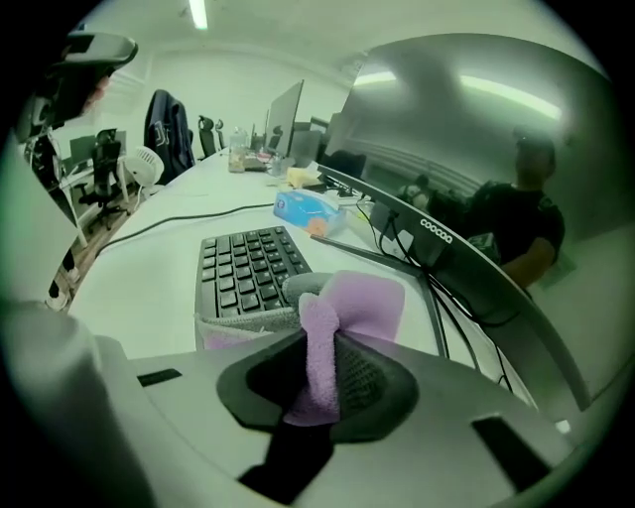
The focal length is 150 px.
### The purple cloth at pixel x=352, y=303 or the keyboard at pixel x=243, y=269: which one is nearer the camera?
purple cloth

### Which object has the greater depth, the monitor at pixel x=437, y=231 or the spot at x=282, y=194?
spot at x=282, y=194

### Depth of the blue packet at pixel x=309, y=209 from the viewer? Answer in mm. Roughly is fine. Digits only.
291

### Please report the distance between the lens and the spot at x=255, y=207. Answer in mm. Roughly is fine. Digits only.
335

